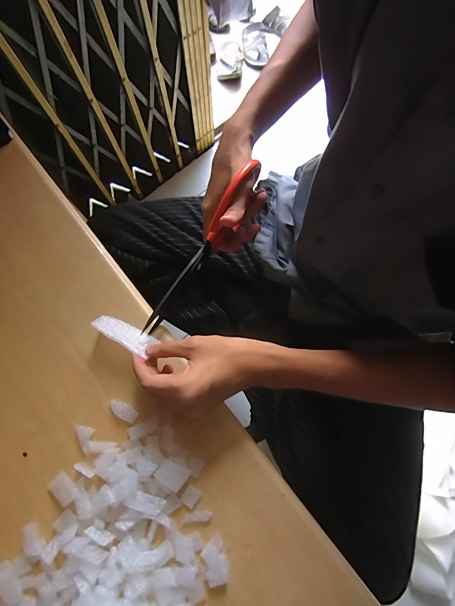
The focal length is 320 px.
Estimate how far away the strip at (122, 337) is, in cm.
34.9
